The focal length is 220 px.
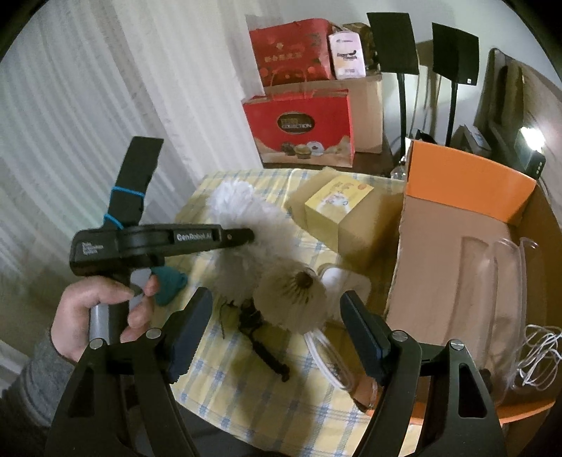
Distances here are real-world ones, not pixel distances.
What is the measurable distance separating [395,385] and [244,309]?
20.3cm

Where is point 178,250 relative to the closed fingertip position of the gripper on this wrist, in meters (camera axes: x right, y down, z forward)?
(-0.068, -0.024, 0.010)

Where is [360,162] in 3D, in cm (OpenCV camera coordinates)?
(27.5, -22.7, 63.8)

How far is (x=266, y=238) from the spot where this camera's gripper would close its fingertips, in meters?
0.115

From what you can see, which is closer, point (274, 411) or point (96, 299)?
point (96, 299)

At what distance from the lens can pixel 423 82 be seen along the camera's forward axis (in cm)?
60.0

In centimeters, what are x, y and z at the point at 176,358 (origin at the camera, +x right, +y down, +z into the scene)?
(-3.7, 4.7, 6.5)

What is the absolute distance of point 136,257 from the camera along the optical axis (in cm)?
12.9

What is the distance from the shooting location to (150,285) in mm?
150

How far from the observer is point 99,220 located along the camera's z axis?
15.97 inches

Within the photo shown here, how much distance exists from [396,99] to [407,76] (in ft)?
0.441

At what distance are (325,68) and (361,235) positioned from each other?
562mm

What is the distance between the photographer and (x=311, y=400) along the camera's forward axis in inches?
6.24

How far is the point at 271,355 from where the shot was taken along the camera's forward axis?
0.195m

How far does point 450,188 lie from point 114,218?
1.257 ft

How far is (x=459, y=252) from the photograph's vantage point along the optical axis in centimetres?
20.3

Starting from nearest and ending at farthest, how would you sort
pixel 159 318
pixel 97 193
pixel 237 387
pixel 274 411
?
pixel 274 411, pixel 237 387, pixel 159 318, pixel 97 193

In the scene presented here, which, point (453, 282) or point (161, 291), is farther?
point (161, 291)

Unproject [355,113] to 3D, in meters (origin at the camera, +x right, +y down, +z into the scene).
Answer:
(0.244, -0.363, 0.552)

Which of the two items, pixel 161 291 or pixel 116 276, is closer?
pixel 116 276

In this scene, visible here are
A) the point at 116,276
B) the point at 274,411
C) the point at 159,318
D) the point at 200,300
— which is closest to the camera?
the point at 200,300

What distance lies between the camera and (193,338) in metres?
0.083

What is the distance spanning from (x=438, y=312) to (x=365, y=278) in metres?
0.097

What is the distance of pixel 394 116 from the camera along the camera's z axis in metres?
0.751

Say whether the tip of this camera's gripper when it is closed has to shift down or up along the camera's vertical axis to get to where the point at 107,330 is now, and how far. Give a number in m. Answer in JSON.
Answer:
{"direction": "down", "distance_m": 0.038}

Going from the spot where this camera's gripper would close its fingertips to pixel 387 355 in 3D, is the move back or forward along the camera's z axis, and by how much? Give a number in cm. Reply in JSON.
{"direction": "back", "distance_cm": 6.5}

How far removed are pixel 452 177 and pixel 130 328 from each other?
399 millimetres
